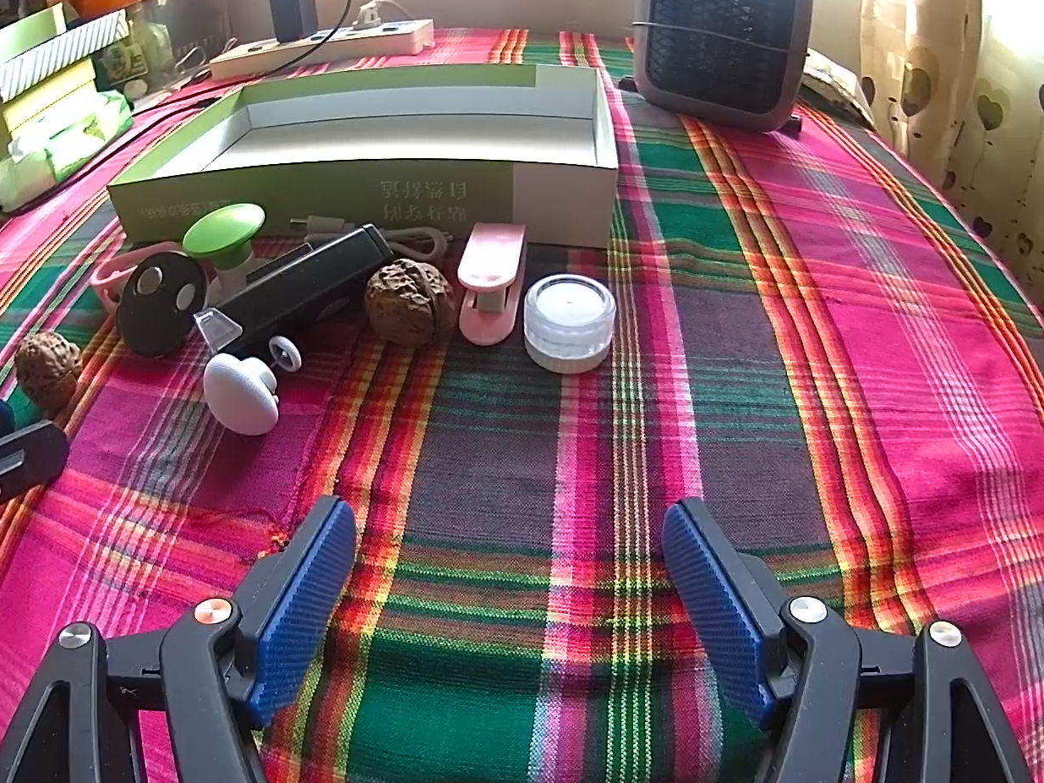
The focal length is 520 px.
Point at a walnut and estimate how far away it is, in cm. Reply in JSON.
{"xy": [407, 298], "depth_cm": 14.8}
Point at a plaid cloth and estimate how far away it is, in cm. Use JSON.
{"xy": [506, 722], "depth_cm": 9.0}
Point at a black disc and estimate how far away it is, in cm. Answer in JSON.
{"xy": [163, 295], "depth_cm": 15.9}
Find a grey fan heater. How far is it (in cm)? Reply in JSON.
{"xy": [722, 16], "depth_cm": 25.1}
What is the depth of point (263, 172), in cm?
18.3
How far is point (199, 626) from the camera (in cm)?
6.4
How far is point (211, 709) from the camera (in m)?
0.049
